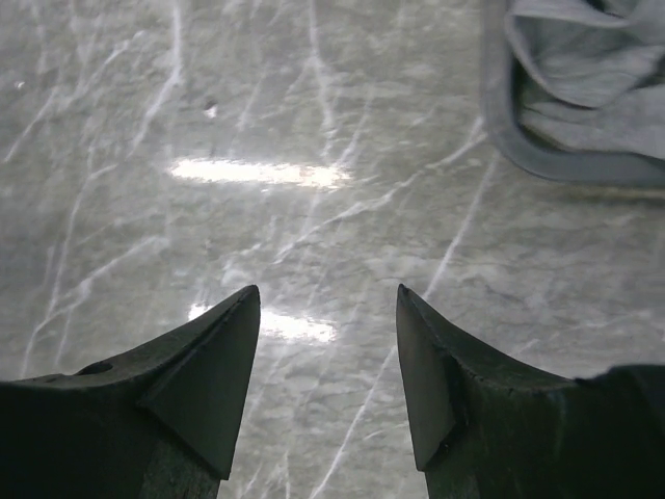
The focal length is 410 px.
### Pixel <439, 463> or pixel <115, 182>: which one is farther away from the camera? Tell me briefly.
Pixel <115, 182> is farther.

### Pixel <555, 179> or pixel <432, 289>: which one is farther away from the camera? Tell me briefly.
Pixel <432, 289> is farther.

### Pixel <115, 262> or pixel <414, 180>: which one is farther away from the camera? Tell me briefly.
Pixel <115, 262> is farther.

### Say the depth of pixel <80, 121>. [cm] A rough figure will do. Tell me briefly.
About 34cm from the camera.

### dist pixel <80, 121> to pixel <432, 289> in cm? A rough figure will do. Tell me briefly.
Roughly 32cm in a straight line.

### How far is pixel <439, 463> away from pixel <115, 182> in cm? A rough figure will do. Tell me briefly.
Approximately 34cm.

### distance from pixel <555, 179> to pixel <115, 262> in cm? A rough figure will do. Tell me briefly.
Around 33cm, point to point.

